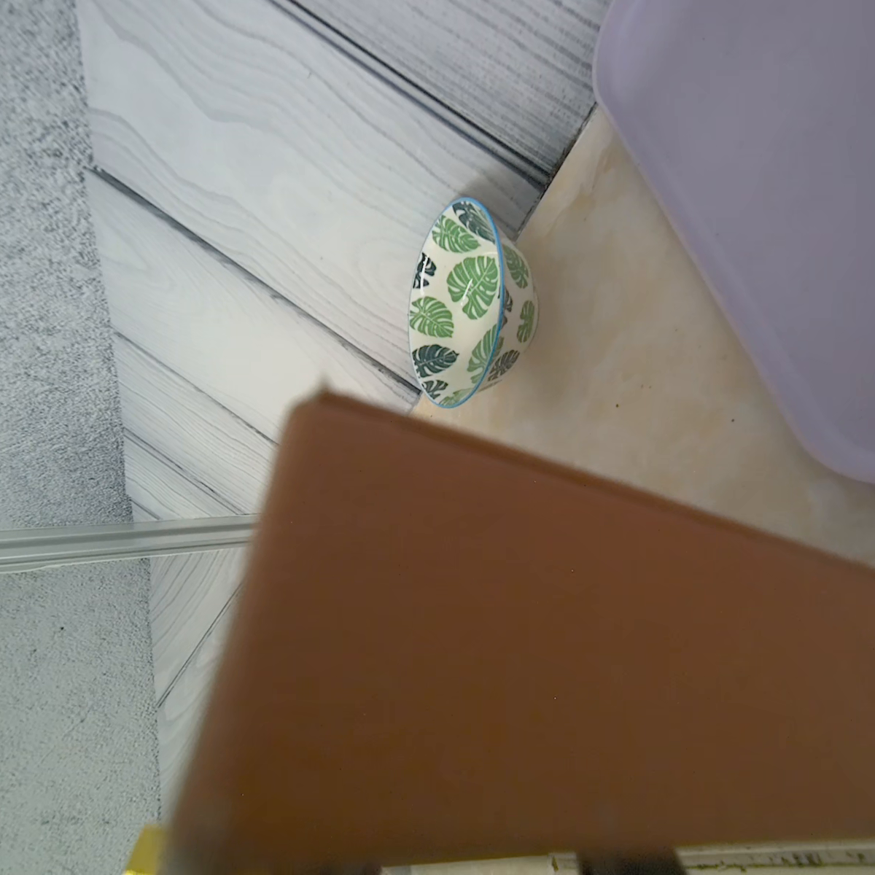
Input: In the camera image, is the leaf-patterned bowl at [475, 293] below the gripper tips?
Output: No.
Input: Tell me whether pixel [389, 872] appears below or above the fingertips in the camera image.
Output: Pixel [389, 872] appears below the fingertips in the camera image.
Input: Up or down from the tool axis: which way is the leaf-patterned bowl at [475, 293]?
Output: Shift up.
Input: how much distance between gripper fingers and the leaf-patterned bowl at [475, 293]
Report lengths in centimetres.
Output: That's about 30.6cm.
